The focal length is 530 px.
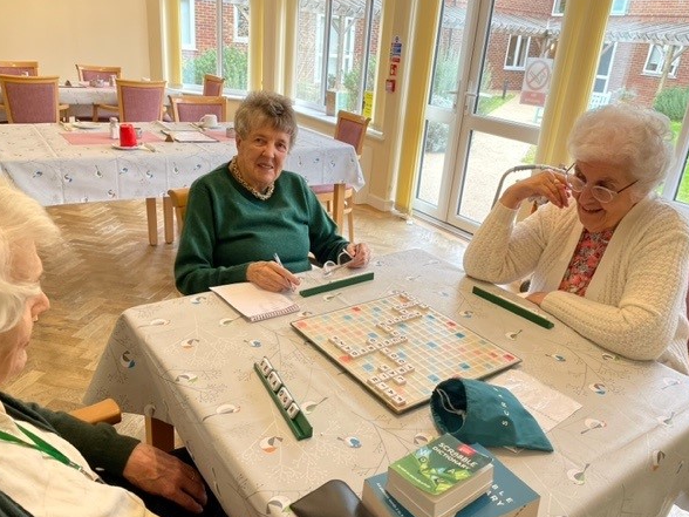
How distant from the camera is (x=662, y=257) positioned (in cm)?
134

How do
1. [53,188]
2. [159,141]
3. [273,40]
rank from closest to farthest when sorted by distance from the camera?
1. [53,188]
2. [159,141]
3. [273,40]

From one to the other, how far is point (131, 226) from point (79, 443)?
325 cm

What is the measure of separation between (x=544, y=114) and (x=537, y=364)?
2.87 m

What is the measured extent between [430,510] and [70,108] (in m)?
5.68

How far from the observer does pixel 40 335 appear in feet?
8.53

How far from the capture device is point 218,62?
6930 millimetres

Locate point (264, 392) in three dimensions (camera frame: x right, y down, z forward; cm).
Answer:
(-15, 26, 102)

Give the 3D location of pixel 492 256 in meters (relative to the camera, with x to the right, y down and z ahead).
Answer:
(0.45, -0.01, 1.61)

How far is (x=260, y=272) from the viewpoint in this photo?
146 cm

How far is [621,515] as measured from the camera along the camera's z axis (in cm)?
91

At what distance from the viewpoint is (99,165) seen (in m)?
2.80

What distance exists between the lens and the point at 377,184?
16.5 feet

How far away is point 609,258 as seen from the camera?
57.5 inches

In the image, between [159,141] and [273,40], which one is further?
[273,40]

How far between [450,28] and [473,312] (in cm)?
364

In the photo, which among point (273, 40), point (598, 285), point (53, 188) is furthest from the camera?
point (273, 40)

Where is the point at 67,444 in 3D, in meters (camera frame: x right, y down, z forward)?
(-0.54, 0.36, 1.04)

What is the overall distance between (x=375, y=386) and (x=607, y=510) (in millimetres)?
439

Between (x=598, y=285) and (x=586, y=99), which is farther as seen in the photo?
(x=586, y=99)

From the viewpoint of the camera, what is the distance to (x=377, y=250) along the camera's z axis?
403 centimetres

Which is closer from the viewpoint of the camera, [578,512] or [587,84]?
[578,512]

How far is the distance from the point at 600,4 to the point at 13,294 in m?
3.58
